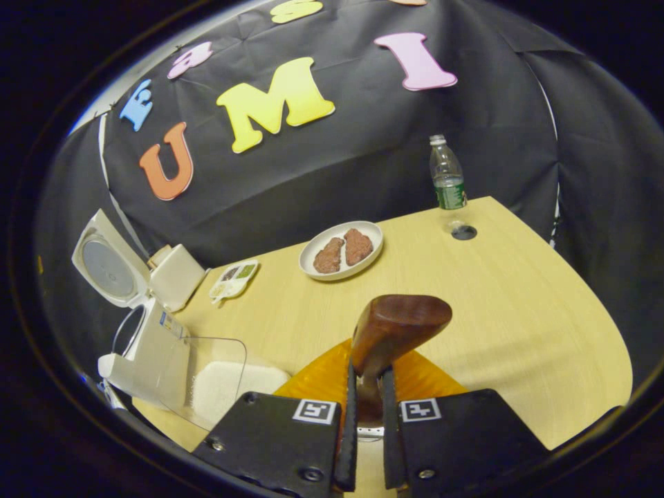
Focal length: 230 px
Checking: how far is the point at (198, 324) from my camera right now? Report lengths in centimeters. About 50.9 cm.
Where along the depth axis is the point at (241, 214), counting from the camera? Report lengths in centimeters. Estimated at 74.4 cm.
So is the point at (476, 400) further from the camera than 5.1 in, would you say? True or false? False.
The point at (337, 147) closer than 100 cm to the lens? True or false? True.
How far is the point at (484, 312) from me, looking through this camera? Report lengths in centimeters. I'd estimate 23.5 cm.
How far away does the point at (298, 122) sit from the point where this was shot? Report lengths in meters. Roughly 0.581 m from the viewpoint.
